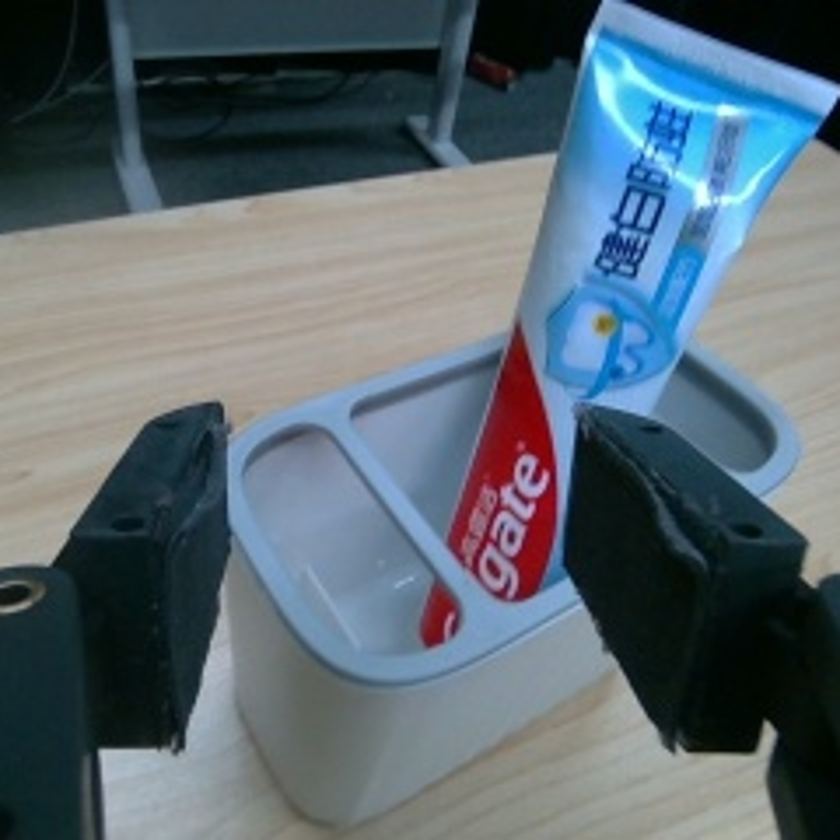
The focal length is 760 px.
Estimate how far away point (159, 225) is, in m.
0.44
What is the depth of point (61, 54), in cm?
171.4
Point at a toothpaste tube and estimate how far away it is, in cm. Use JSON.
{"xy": [694, 120], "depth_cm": 16.9}
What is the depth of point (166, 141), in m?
1.77
